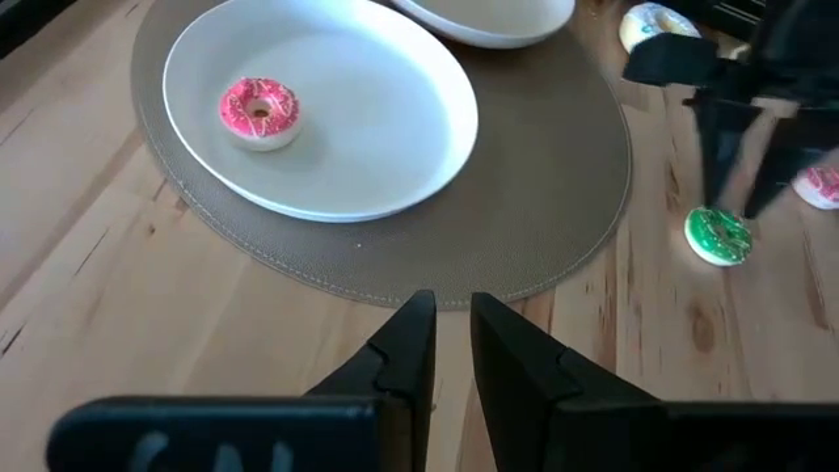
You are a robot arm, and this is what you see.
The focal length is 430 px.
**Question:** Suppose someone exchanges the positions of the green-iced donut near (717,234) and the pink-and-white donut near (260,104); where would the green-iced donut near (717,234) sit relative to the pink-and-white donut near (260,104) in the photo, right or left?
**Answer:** left

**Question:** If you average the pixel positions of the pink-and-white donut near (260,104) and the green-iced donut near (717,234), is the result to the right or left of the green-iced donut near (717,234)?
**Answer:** left

